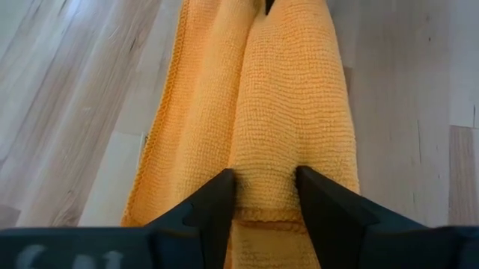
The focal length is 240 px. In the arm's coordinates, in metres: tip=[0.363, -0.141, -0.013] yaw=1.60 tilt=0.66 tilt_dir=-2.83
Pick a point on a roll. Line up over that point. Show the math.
Roll: at (266, 175)
Where the gripper would land: (264, 179)
Offset right in the picture: about 0.003 m
Offset up in the picture: about 0.000 m
Picture right, in the arm's axes = (cos(yaw), sin(yaw)) = (cos(1.60), sin(1.60)) = (-0.029, 1.000)
Picture up, in the arm's axes = (-sin(yaw), cos(yaw)) = (-1.000, -0.029)
Move = offset right * picture right + offset up * picture up = 0.003 * (-0.029, 1.000) + 0.000 * (-1.000, -0.029) = (0.000, 0.003) m
Goal = tip + move = (0.363, -0.141) + (0.000, 0.003) = (0.363, -0.138) m
Length of the move = sqrt(0.000^2 + 0.003^2) = 0.003 m
Already lined up (within 0.02 m)? 0.003 < 0.02, so yes
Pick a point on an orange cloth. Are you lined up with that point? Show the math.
Orange cloth: at (190, 112)
Where the gripper would land: (264, 179)
Offset right in the picture: about -0.036 m
Offset up in the picture: about 0.034 m
Picture right, in the arm's axes = (cos(yaw), sin(yaw)) = (cos(1.60), sin(1.60)) = (-0.029, 1.000)
Picture up, in the arm's axes = (-sin(yaw), cos(yaw)) = (-1.000, -0.029)
Move = offset right * picture right + offset up * picture up = -0.036 * (-0.029, 1.000) + 0.034 * (-1.000, -0.029) = (-0.033, -0.037) m
Goal = tip + move = (0.363, -0.141) + (-0.033, -0.037) = (0.330, -0.178) m
Length of the move = sqrt((-0.033)^2 + (-0.037)^2) = 0.050 m
Lined up (within 0.02 m)? 0.050 >= 0.02, so no
